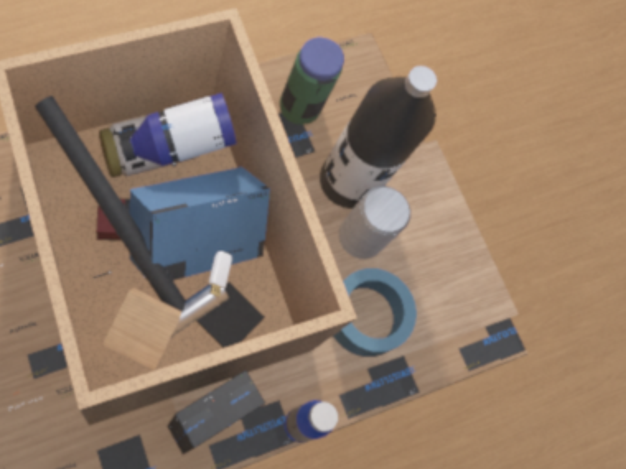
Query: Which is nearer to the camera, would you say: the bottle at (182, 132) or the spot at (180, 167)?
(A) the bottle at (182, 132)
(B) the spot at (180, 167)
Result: A
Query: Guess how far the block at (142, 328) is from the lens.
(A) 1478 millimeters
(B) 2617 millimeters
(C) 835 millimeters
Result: C
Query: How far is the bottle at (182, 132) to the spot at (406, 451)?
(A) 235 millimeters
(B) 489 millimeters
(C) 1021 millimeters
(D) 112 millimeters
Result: C
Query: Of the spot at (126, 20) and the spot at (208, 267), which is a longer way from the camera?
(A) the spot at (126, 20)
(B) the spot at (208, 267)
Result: A
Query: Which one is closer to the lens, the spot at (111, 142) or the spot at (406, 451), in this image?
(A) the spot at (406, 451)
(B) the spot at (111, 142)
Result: B
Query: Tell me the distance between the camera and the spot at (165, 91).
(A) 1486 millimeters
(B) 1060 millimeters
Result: B
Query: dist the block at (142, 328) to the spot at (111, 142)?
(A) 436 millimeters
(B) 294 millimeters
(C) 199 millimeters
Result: B
